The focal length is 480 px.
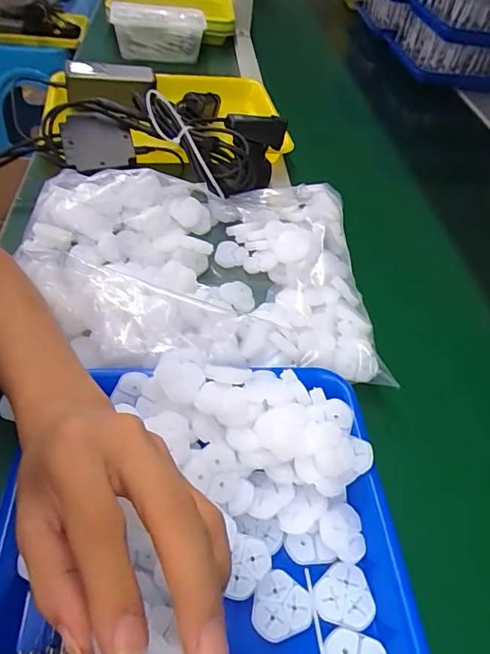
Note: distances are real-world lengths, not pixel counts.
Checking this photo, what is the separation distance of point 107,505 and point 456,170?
44.64 inches

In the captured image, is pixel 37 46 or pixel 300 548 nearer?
pixel 300 548

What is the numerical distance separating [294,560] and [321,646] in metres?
0.05

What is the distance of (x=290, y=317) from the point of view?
423 mm

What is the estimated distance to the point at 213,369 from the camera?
1.183 ft

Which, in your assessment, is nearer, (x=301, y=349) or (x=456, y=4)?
(x=301, y=349)

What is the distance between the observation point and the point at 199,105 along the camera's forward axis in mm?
670

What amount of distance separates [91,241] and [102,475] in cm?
35.7

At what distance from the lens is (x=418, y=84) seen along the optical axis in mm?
955

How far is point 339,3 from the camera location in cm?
139.0

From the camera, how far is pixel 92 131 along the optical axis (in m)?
0.56

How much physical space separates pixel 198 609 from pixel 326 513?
0.17 metres

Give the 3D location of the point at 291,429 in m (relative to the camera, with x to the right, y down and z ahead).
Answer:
(0.032, 0.070, 0.326)

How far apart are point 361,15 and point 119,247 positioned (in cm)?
116.2

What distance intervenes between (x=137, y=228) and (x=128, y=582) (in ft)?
1.38

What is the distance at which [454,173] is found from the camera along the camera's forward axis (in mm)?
1088

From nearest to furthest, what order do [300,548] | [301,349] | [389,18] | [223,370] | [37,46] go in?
[300,548] → [223,370] → [301,349] → [389,18] → [37,46]

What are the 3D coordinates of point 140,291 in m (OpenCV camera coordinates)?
(-0.087, -0.030, 0.394)

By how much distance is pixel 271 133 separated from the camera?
0.61 m

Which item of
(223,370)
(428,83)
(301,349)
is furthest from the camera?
(428,83)

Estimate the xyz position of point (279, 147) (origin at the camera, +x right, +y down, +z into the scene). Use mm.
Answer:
(45, -236, 624)

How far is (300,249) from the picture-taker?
0.49 m

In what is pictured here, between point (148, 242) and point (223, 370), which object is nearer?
point (223, 370)
